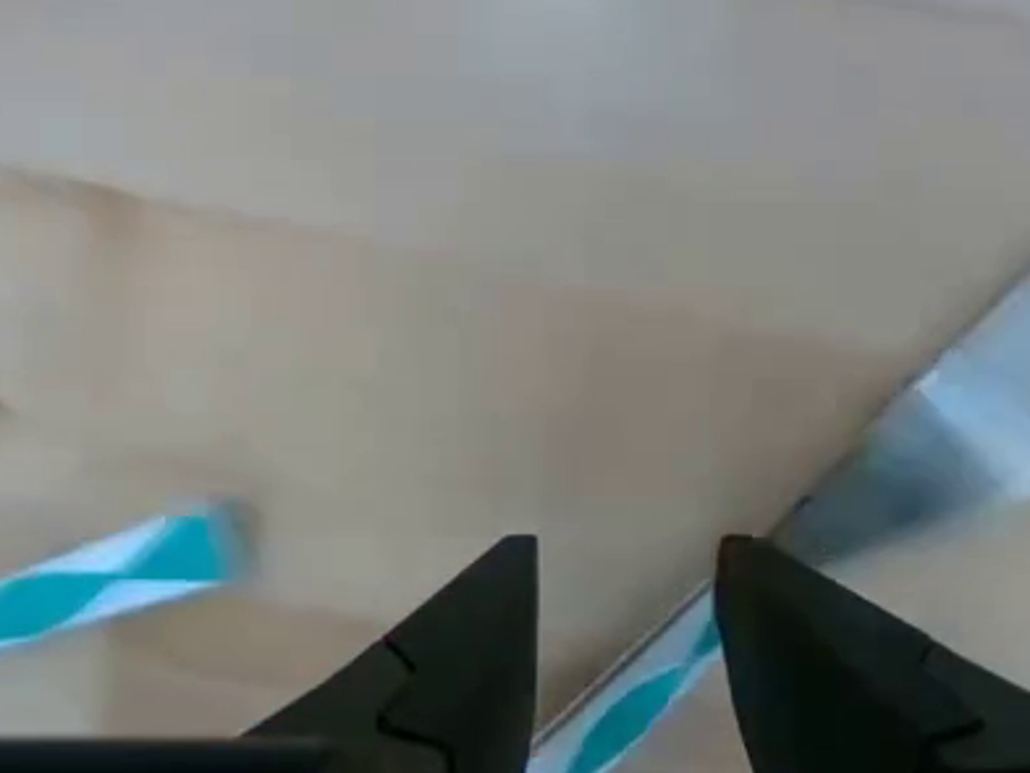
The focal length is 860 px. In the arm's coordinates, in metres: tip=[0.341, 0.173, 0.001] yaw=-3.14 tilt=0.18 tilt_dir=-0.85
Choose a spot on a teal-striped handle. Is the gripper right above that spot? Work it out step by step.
Teal-striped handle: at (625, 721)
Going straight down, the gripper lands at: (642, 545)
Offset right in the image ~ -0.002 m
Offset up in the image ~ -0.026 m
Image right, in the arm's axes = (cos(yaw), sin(yaw)) = (cos(-3.14), sin(-3.14)) = (-1.000, -0.002)
Image up, in the arm's axes = (-sin(yaw), cos(yaw)) = (0.002, -1.000)
Move = offset right * image right + offset up * image up = -0.002 * (-1.000, -0.002) + (-0.026) * (0.002, -1.000) = (0.002, 0.026) m
Target = tip + move = (0.341, 0.173) + (0.002, 0.026) = (0.343, 0.199) m
Length of the move = sqrt(0.002**2 + 0.026**2) = 0.026 m
Lined up (within 0.02 m)? 0.026 >= 0.02, so no
